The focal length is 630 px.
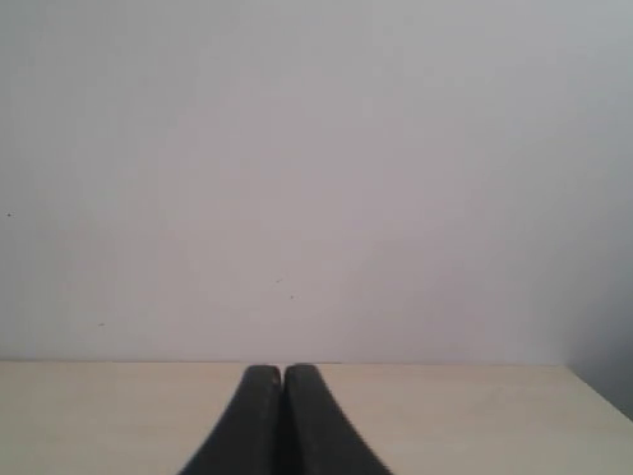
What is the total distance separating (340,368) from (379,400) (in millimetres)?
76

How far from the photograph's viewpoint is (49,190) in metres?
0.62

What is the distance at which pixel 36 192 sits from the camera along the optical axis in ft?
2.02

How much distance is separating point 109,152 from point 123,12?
0.13 m

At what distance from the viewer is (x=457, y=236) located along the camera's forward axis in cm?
69.4

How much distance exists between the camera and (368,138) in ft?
2.11

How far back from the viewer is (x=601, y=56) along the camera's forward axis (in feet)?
2.13

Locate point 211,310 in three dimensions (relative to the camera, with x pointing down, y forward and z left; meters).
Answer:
(0.081, 0.685, 0.116)

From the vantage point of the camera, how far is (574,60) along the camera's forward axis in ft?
2.12

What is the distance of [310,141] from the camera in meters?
0.64

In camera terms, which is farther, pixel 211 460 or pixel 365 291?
pixel 365 291

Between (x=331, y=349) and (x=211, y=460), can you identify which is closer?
(x=211, y=460)

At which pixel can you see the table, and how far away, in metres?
[27,453], 0.516 metres

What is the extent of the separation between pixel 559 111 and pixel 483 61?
3.91 inches

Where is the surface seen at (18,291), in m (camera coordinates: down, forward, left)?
(0.057, 0.646, 0.312)

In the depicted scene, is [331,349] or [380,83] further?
[331,349]

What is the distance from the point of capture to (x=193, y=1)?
22.66 inches
